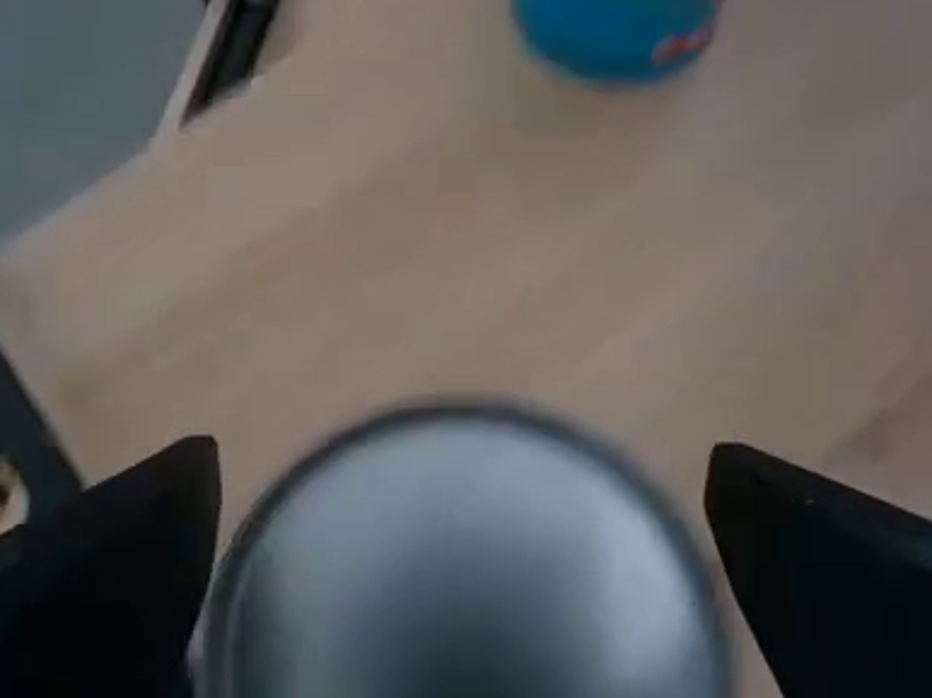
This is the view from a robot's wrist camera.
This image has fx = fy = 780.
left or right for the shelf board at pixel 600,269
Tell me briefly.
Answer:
Looks like right.
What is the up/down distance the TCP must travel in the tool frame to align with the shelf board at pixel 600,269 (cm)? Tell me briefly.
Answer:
0.3cm up in the wrist view.
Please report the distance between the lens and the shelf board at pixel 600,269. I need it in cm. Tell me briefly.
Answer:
About 21.4cm from the camera.
